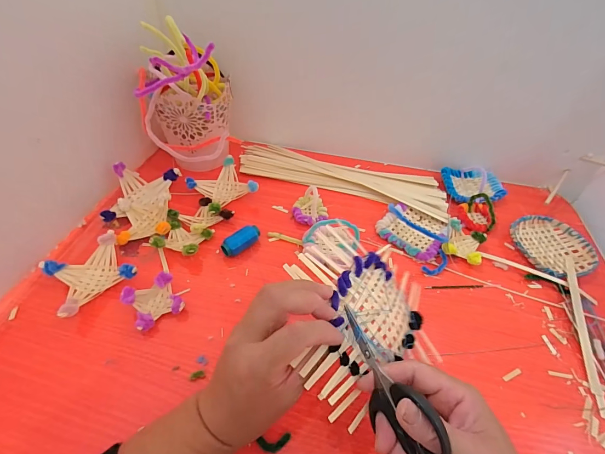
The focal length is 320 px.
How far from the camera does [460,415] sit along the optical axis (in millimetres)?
225

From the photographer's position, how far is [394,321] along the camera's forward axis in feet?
0.939

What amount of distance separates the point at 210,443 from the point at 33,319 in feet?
0.906

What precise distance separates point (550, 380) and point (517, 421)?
6.9 cm

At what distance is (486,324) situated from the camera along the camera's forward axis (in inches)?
15.43

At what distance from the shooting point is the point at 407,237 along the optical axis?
477mm

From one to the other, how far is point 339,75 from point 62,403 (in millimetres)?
641

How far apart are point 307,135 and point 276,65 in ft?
0.489

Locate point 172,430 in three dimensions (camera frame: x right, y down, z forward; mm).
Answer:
(-97, 152, 239)

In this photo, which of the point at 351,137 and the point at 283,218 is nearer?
the point at 283,218

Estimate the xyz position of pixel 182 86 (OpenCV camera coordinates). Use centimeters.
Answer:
(-17.1, -19.9, 45.7)

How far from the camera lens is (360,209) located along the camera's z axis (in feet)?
1.680

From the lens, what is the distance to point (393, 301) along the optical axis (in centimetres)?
29.7

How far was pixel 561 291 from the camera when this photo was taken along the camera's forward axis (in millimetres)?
423

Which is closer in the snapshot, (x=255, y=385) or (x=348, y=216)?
(x=255, y=385)

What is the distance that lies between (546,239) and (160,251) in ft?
1.863

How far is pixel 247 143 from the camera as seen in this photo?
613 millimetres

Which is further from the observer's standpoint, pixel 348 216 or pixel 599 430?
pixel 348 216

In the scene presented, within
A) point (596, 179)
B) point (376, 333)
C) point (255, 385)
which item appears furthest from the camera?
point (596, 179)

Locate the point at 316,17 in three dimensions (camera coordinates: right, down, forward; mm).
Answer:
(26, -393, 602)

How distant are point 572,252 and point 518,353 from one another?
0.212 metres

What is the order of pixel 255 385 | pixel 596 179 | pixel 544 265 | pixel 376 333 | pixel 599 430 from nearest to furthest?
pixel 255 385, pixel 376 333, pixel 599 430, pixel 544 265, pixel 596 179

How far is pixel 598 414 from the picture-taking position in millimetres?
334
